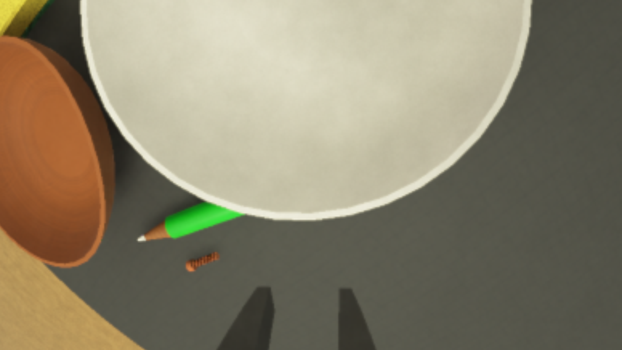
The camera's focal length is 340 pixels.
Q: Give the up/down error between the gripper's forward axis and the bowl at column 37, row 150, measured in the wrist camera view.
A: Up 1.1cm
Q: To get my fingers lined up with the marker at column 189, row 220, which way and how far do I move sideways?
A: Left 7.7cm
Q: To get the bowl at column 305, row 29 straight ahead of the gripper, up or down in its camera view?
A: Up
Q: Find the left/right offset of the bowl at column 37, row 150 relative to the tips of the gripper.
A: Left 20.4cm
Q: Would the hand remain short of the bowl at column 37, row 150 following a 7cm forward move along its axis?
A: Yes
